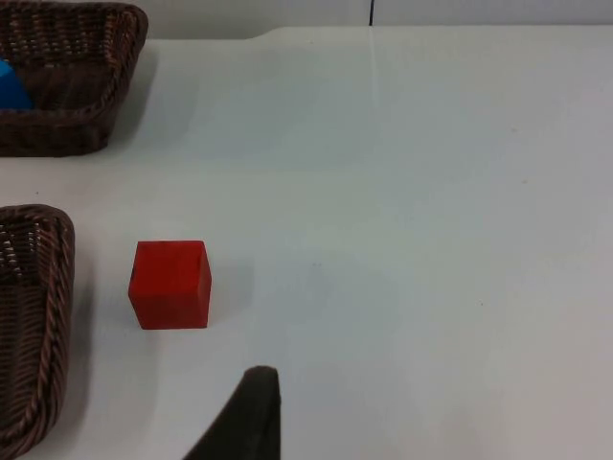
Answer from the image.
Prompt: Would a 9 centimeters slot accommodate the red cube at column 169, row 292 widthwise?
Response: Yes

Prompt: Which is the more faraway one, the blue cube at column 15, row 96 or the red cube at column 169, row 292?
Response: The blue cube

